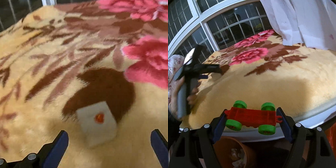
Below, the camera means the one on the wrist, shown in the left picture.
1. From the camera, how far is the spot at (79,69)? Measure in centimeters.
20.3 centimeters.
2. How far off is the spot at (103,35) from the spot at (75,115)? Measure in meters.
Roughly 0.190 meters.
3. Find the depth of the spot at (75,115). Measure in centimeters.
Looks like 16.0 centimeters.
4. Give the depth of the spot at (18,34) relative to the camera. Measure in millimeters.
351 millimeters.
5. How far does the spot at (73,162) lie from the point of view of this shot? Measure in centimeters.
Its depth is about 11.9 centimeters.
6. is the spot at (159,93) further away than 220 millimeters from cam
No.
